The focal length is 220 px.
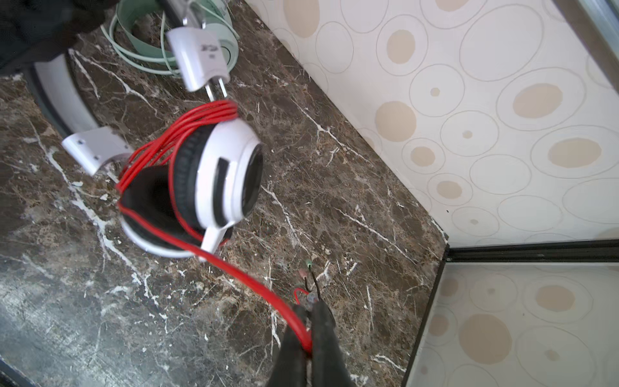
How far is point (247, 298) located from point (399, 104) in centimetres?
50.8

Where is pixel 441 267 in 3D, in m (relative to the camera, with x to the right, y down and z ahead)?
(0.395, 0.212, 0.645)

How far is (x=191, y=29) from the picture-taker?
5.57 inches

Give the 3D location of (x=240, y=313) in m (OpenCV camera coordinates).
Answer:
(-0.121, 0.201, 0.381)

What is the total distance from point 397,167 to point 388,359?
1.456ft

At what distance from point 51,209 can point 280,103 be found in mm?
437

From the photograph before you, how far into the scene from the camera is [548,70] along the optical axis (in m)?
0.34

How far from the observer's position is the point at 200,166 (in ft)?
0.53

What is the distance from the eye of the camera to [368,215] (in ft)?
1.83

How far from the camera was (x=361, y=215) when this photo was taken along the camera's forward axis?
547 mm

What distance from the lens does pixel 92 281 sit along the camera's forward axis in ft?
1.03

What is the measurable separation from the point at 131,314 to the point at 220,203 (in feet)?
0.96

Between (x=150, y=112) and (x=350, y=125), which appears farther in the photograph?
(x=350, y=125)

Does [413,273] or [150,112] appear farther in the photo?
[413,273]

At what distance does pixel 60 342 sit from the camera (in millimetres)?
286

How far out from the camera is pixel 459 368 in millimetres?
483

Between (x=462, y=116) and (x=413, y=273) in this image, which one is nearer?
(x=462, y=116)
